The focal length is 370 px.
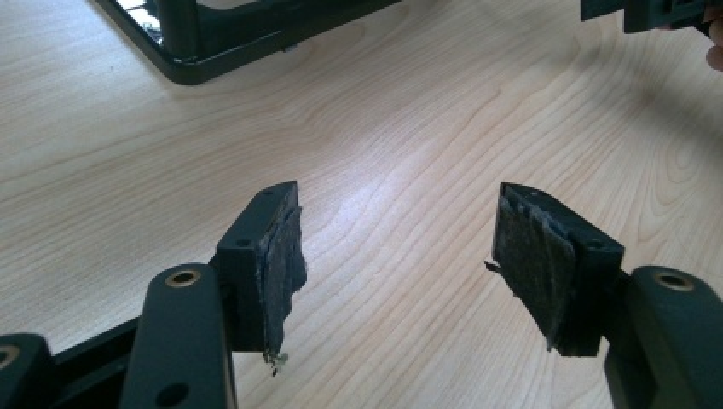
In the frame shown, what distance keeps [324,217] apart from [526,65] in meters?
0.212

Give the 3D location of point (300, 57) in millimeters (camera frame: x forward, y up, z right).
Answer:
(219, 88, -36)

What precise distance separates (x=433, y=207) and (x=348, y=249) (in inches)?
2.12

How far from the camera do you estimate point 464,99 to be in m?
0.242

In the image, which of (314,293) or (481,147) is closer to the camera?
(314,293)

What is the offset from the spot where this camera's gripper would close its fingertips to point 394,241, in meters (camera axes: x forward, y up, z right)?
(0.066, -0.015, 0.006)

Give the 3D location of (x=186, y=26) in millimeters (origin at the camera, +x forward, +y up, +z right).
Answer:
(167, 81, -79)

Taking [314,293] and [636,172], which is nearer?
[314,293]

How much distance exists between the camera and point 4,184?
141 millimetres

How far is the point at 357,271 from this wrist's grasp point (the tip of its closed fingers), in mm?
61

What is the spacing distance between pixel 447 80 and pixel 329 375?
19.4 cm

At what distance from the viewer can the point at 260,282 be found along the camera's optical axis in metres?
0.073

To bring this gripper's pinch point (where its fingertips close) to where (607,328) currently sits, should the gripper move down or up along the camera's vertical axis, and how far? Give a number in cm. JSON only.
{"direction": "down", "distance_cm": 2.2}

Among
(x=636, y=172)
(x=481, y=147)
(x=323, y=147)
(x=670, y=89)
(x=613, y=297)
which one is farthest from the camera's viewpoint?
(x=670, y=89)

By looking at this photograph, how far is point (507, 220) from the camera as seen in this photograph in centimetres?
9.7

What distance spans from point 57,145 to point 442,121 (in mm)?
193

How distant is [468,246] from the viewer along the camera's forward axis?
0.187 meters

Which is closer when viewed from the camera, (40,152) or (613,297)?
(613,297)

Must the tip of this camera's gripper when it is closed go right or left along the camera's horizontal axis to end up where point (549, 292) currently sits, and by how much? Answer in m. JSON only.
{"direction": "right", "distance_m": 0.031}

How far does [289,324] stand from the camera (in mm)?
146

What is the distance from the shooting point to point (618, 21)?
36.6cm

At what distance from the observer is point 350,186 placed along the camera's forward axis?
185mm

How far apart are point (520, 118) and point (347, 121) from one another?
12.5 centimetres

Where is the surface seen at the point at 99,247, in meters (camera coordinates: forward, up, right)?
(0.140, -0.016, -0.100)

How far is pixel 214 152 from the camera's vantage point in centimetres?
17.3

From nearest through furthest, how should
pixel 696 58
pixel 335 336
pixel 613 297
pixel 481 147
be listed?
pixel 613 297 < pixel 335 336 < pixel 481 147 < pixel 696 58

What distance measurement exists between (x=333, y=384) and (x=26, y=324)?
0.106 m
